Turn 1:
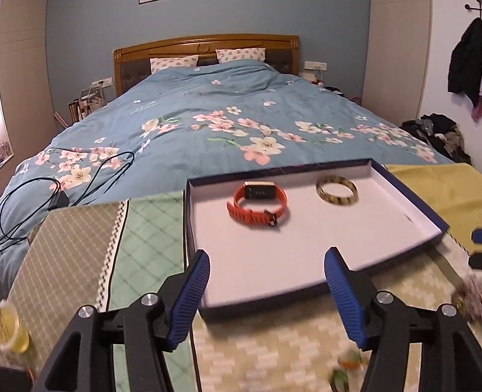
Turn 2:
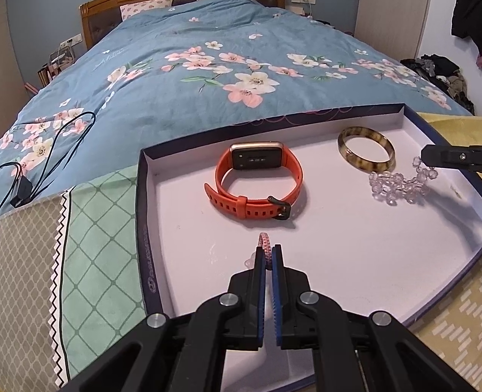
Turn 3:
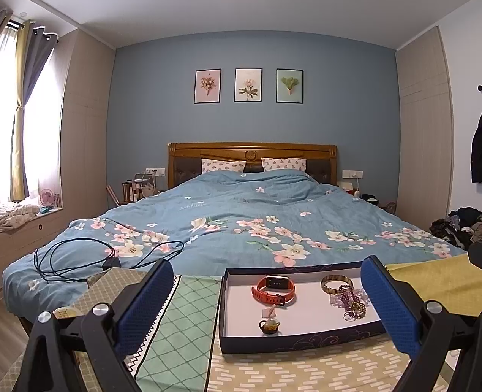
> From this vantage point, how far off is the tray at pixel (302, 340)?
Roughly 239 millimetres from the viewpoint.
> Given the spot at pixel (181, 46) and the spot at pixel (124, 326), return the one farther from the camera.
The spot at pixel (181, 46).
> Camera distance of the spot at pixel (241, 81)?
About 2331 millimetres.
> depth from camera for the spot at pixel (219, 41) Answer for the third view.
Close to 2273 millimetres.
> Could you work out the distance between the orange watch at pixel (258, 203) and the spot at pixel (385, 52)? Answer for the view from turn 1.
Roughly 2479 millimetres in a straight line.
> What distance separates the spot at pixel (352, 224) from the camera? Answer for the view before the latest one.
Somewhere near 157 millimetres.
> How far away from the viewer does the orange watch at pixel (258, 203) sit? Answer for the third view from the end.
Roughly 302 millimetres from the viewpoint.
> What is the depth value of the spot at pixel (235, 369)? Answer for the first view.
It's 140 millimetres away.
